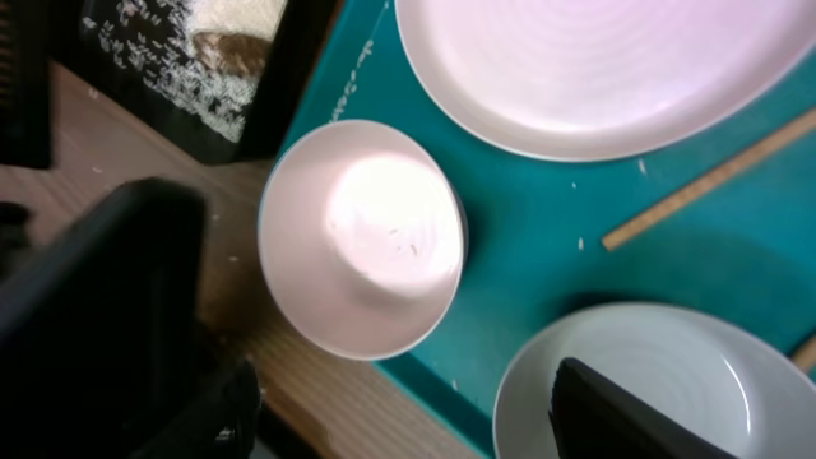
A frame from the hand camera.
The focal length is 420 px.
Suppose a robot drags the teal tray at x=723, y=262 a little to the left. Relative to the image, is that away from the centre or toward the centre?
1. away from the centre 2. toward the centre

2

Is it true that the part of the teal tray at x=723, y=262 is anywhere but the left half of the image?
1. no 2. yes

2

